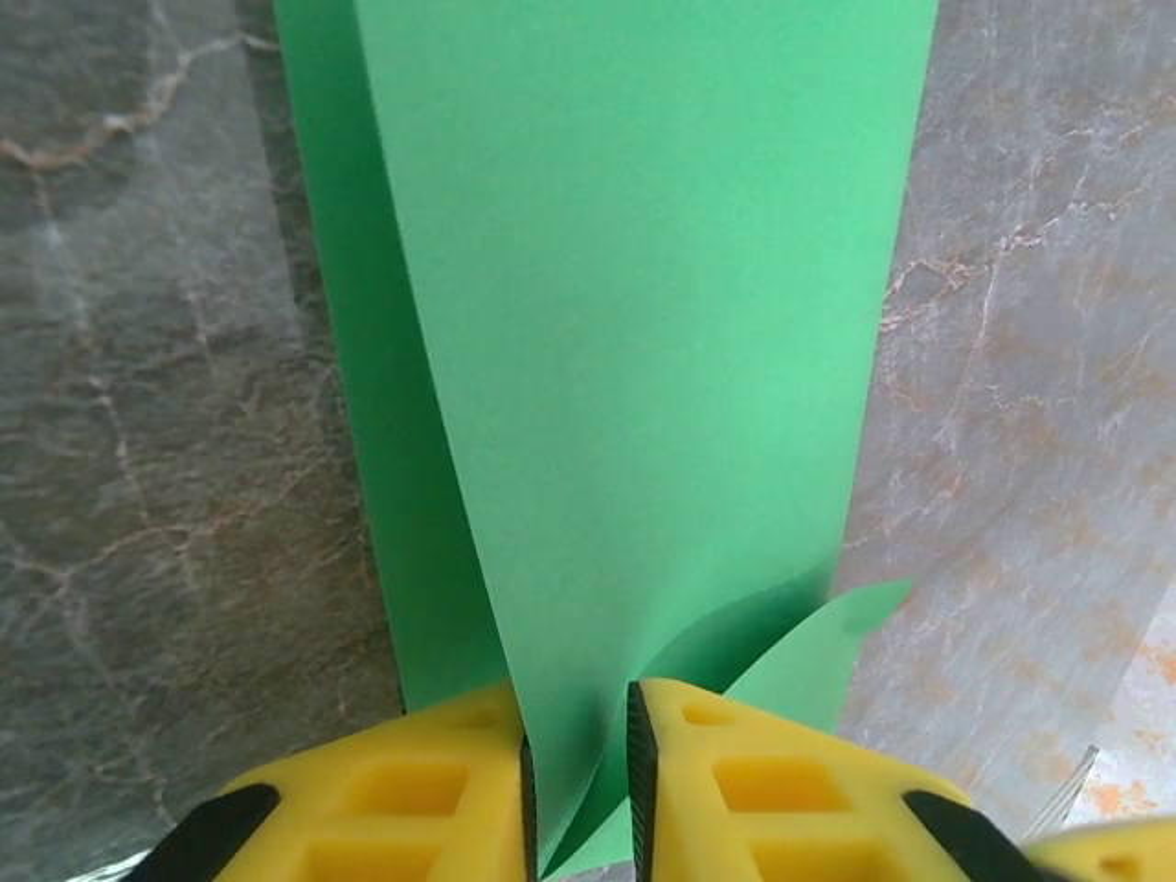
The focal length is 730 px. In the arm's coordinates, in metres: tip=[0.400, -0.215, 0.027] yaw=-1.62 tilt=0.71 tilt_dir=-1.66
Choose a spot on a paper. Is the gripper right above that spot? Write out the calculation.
Paper: pixel (644, 331)
Going straight down, the gripper lands at: (588, 710)
Error right in the image ~ 0.019 m
Error up in the image ~ 0.045 m
Image right, in the arm's axes = (cos(yaw), sin(yaw)) = (cos(-1.62), sin(-1.62)) = (-0.049, -0.999)
Image up, in the arm's axes = (-sin(yaw), cos(yaw)) = (0.999, -0.049)
Move = error right * image right + error up * image up = 0.019 * (-0.049, -0.999) + 0.045 * (0.999, -0.049) = (0.044, -0.021) m
New position = tip + move = (0.400, -0.215) + (0.044, -0.021) = (0.444, -0.236) m
Length of the move = sqrt(0.044**2 + (-0.021)**2) = 0.049 m
Lined up (within 0.02 m)? 0.049 >= 0.02, so no
